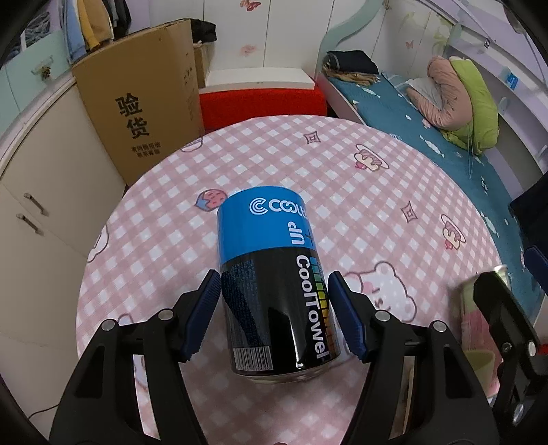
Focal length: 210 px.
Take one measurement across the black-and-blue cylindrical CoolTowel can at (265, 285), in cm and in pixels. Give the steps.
Actual span ≈ 5.5 cm
Edges: (221, 292), (323, 276)
Span in pixels = sqrt((323 - 221)^2 + (292 - 276)^2) = 103 px
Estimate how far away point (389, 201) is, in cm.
21.7
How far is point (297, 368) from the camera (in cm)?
7.6
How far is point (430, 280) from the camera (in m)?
0.170
